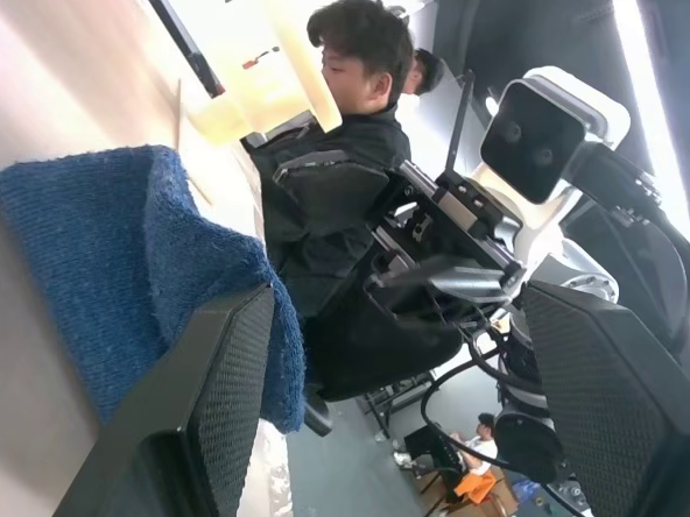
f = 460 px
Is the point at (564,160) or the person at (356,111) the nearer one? point at (564,160)
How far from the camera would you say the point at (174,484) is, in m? 0.061
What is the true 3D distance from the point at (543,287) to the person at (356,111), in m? 0.893
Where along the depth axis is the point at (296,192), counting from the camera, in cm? 17.3
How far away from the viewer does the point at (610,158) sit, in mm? 171
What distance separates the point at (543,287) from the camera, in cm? 9.9
